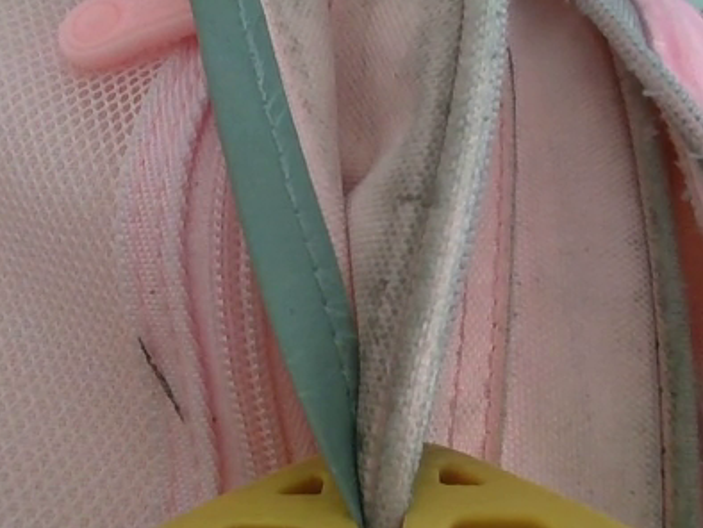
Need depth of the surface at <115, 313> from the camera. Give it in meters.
0.124 m
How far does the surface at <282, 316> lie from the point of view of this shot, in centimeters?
8.2 cm
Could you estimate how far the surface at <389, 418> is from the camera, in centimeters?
7.5 cm
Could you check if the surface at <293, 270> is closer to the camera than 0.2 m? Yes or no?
yes
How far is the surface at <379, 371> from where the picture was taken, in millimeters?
79 mm
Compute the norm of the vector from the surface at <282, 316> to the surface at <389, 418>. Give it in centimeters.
1.7 cm
